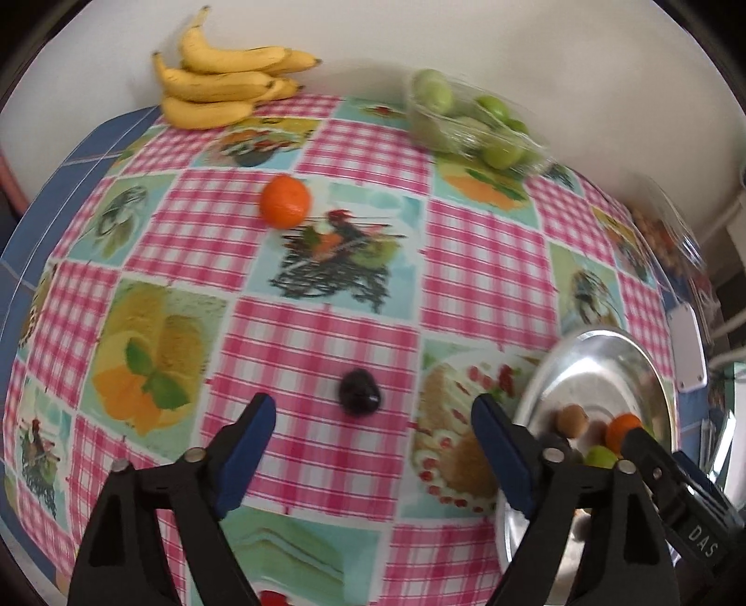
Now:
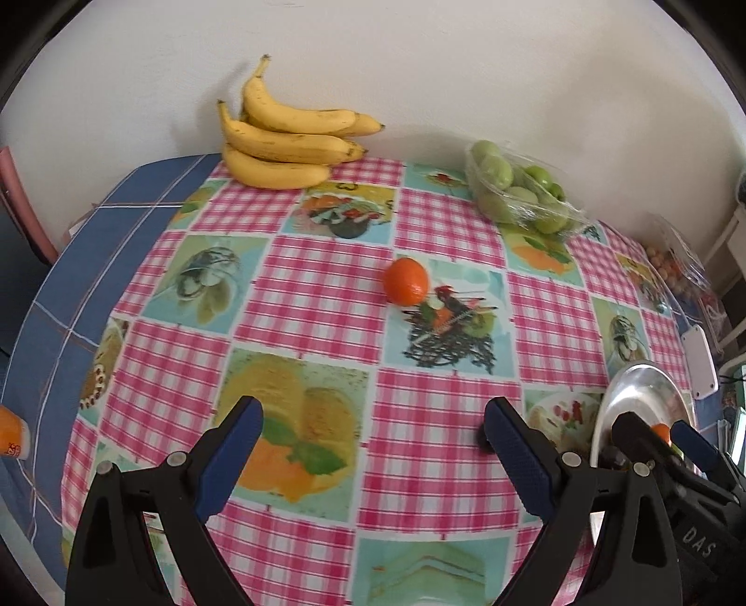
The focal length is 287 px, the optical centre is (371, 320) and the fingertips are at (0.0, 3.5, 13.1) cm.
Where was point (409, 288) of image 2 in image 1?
[284, 208]
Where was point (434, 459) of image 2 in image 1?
[283, 411]
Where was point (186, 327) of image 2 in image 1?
[93, 263]
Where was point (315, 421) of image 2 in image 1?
[169, 351]
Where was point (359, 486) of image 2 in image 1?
[198, 427]
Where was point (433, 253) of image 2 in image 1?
[337, 176]
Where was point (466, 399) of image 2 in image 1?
[336, 340]
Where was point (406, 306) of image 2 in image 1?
[287, 230]
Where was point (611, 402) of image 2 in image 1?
[561, 375]
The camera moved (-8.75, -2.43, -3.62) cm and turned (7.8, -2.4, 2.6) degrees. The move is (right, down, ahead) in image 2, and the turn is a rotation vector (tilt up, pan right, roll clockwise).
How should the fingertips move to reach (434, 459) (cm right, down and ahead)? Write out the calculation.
Match in image 1: (283, 411)
Lens distortion: too large to triangulate
Estimated depth: about 18.5 cm
Right of the camera: about 4.5 cm
Down from the camera: about 10.0 cm
From the fingertips = (right, down, depth) - fingertips = (4.5, 10.0, 18.5) - (0.0, 3.5, 13.1) = (4.5, 6.5, 5.4) cm
Would the fingertips close on that exact spot? no
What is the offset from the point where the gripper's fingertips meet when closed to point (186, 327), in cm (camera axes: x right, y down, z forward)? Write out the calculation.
Match in image 1: (93, 263)
Lens distortion: too large to triangulate
Estimated depth: about 22.1 cm
Right of the camera: about -16.8 cm
Down from the camera: about 0.6 cm
From the fingertips = (right, down, depth) - fingertips = (-16.8, 0.6, 22.1) - (0.0, 3.5, 13.1) = (-16.8, -2.9, 9.0) cm
Would the fingertips close on that exact spot? no
